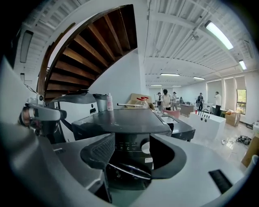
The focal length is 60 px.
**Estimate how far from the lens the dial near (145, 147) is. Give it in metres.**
approx. 0.214 metres

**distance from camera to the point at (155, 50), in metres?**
approx. 1.615 metres

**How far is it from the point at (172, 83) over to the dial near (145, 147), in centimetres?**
approx. 607.7 centimetres

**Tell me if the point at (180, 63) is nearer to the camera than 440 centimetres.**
yes

